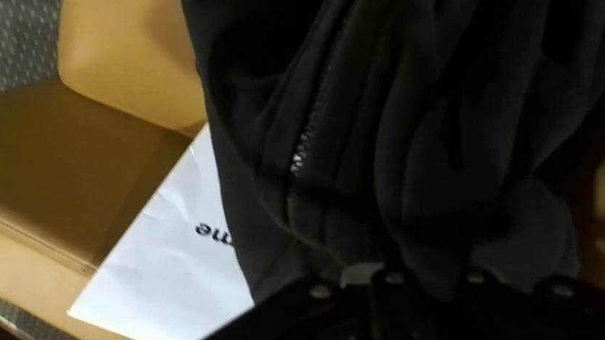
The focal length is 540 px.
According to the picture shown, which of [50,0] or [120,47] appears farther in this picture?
[50,0]

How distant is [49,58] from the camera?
1.220 m

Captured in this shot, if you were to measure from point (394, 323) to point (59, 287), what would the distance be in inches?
18.12

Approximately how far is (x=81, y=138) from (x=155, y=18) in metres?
0.159

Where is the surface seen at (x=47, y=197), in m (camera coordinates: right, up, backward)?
(-0.244, -0.027, -0.515)

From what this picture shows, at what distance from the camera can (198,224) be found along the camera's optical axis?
50.7 centimetres

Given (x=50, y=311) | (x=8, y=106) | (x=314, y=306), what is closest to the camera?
(x=314, y=306)

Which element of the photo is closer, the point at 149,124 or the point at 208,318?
the point at 208,318

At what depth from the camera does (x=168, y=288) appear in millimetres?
441

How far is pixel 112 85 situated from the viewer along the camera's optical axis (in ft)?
2.221

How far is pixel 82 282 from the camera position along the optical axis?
18.64 inches

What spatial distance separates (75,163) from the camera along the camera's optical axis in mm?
575

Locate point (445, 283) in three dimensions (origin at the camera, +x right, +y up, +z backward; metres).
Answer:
(0.036, -0.029, -0.134)

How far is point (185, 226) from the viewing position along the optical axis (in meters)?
0.501

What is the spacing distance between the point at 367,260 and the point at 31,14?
125.5 centimetres

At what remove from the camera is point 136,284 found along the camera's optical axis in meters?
0.435

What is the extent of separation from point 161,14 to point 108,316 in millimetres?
348

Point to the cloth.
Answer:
(395, 126)
